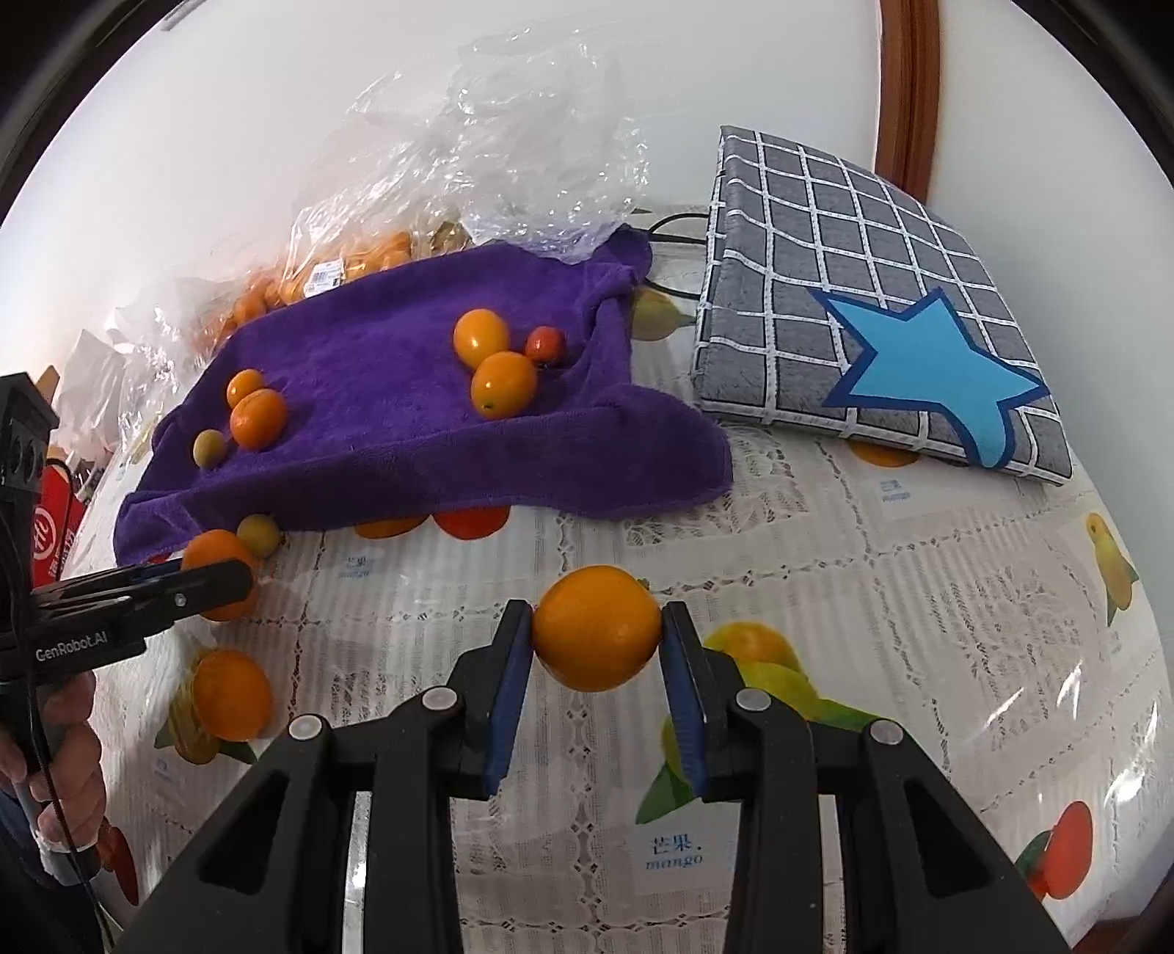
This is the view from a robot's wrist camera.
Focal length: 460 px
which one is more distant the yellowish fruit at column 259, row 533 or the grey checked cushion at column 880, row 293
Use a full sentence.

Seen from the camera, of the yellowish fruit at column 259, row 533 and the grey checked cushion at column 880, row 293 the further one is the grey checked cushion.

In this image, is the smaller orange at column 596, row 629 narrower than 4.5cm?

yep

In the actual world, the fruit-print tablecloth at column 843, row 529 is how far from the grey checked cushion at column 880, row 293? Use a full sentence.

Going straight from the fruit-print tablecloth at column 843, row 529 to the grey checked cushion at column 880, row 293 covers 18.0cm.

